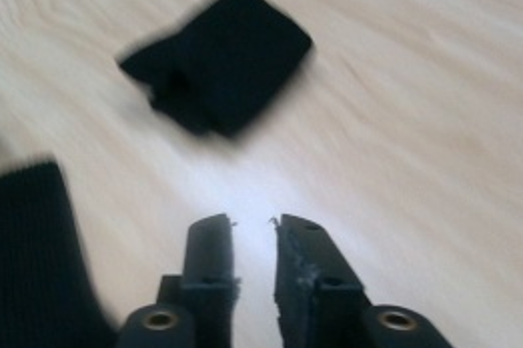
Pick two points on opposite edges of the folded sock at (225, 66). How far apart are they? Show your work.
Actual size ≈ 6.7 cm
Endpoints: (184, 25), (267, 107)
Apparent size = √((267 − 184)² + (107 − 25)²) = 117 px
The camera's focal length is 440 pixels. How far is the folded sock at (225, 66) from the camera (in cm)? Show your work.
Distance from the camera = focal length × actual size ÷ apparent size = 440 × 6.7 ÷ 117 = 25.2 cm
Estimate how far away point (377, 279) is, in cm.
20.1
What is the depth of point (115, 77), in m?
0.283
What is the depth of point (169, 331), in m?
0.070
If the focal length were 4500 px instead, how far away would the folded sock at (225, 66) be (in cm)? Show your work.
Distance from the camera = focal length × actual size ÷ apparent size = 4500 × 6.7 ÷ 117 = 257.7 cm
